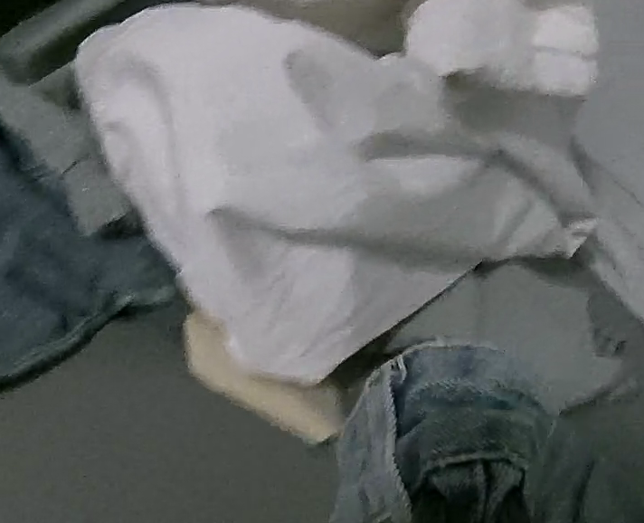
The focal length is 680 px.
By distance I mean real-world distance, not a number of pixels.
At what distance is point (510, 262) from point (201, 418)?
287 millimetres

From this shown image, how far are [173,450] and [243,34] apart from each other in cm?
21.4

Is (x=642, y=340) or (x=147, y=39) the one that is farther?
(x=642, y=340)

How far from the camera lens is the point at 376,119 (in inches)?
13.81

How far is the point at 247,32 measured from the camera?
1.107 feet

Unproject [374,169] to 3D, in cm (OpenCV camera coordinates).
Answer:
(2.7, -4.9, 35.5)

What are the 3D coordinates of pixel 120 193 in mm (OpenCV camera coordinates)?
(-114, -39, 365)

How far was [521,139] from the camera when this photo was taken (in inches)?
17.25

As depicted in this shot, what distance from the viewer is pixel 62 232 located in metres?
0.360

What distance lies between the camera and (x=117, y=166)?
368 mm

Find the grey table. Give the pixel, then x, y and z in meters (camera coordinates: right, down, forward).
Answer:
[23, 500], at (-0.147, 0.105, 0.282)

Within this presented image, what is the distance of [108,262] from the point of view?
36.5 centimetres

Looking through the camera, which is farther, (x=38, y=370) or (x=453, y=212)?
(x=453, y=212)

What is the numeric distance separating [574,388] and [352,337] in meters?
0.157

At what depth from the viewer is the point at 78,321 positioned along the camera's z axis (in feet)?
1.193

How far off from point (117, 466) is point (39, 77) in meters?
0.248

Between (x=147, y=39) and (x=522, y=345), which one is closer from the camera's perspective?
(x=147, y=39)

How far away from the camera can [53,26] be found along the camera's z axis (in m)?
0.405
